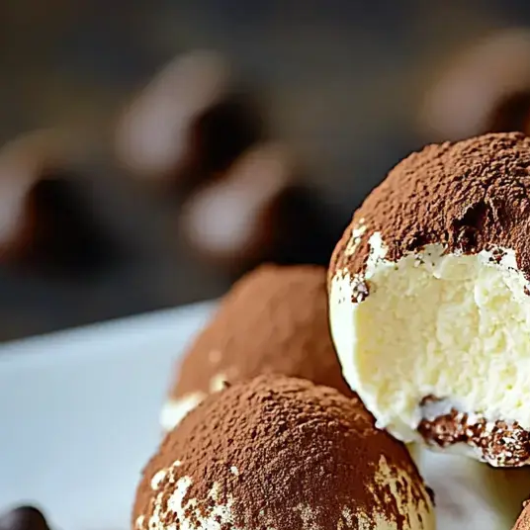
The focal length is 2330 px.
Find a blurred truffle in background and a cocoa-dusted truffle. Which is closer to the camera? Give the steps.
Blurred truffle in background: pixel (259, 215), depth ≈ 36.0 cm
Cocoa-dusted truffle: pixel (494, 301), depth ≈ 21.5 cm
Compare the depths: 21.5 < 36.0
Closer to the camera: cocoa-dusted truffle
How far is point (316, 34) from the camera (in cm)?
46.3
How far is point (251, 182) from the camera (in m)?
0.37
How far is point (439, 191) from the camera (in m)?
0.21
